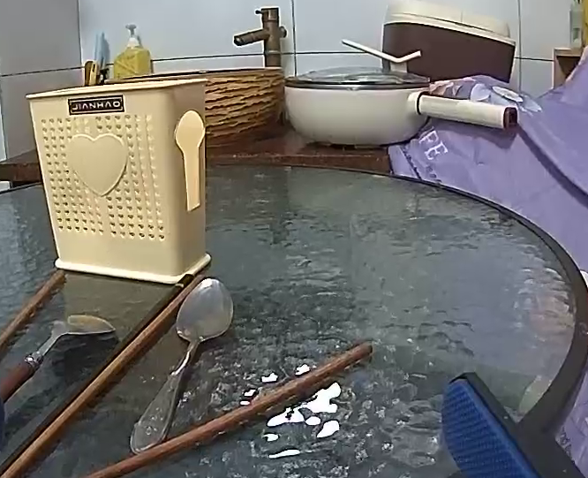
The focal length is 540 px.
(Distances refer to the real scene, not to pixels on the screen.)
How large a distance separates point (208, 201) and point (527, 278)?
0.397 metres

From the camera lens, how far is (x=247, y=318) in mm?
375

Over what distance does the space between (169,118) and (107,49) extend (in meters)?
1.152

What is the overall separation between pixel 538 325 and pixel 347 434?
0.176 m

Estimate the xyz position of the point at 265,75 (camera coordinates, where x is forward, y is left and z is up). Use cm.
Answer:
(104.1, 5.2, 32.2)

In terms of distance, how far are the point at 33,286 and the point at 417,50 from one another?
3.045ft

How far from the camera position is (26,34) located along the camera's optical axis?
110.0 cm

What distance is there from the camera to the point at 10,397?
263mm

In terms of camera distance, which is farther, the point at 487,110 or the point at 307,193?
the point at 487,110

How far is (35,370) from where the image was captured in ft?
0.980

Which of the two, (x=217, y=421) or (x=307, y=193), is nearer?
(x=217, y=421)

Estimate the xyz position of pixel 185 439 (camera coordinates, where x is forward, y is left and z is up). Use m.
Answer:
(0.243, 0.049, -0.096)

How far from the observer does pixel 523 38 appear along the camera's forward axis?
1.277 meters

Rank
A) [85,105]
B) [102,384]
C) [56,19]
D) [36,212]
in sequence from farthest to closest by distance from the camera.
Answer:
[56,19]
[36,212]
[85,105]
[102,384]

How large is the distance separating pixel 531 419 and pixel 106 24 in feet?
4.721

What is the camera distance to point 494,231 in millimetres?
542

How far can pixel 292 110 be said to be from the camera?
100.5 cm

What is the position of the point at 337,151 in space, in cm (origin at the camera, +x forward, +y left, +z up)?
(99.4, -8.2, 16.0)

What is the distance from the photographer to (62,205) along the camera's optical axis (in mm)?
436

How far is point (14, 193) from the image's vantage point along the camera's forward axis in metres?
0.739

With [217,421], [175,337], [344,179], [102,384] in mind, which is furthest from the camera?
[344,179]

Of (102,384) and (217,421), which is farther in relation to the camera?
(102,384)

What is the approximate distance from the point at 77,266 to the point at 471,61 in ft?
3.078
